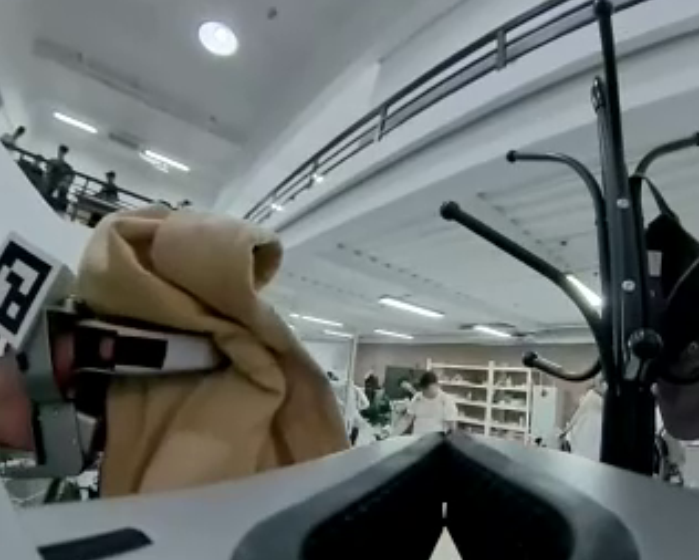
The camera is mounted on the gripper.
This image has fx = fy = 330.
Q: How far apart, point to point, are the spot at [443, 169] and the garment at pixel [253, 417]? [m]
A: Looks like 1.65 m.
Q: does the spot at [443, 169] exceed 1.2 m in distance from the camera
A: Yes
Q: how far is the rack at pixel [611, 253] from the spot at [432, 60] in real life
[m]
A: About 3.08 m.
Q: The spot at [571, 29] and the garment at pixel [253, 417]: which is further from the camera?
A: I'd go with the spot at [571, 29].
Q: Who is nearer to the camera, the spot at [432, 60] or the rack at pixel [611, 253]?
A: The rack at pixel [611, 253] is closest.
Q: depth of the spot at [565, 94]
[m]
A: I'd estimate 1.10 m.
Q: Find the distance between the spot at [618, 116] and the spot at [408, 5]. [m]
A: Looks like 3.83 m.
